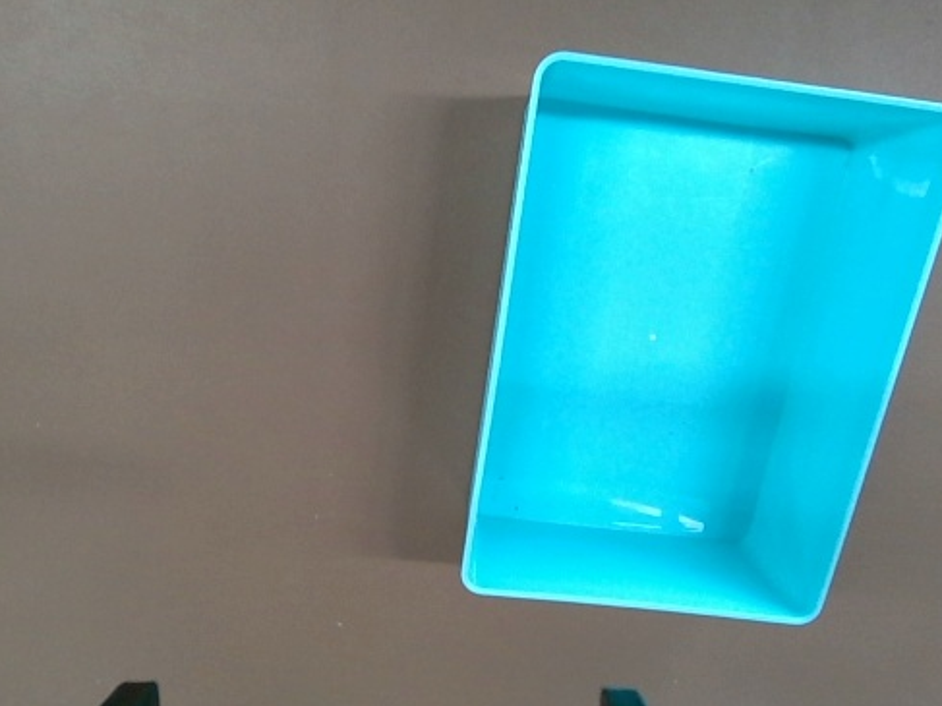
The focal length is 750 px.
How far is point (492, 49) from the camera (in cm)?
47.6
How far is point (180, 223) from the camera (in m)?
0.507
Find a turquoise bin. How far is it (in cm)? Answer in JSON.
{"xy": [726, 236], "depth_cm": 51.3}
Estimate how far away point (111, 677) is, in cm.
61.9
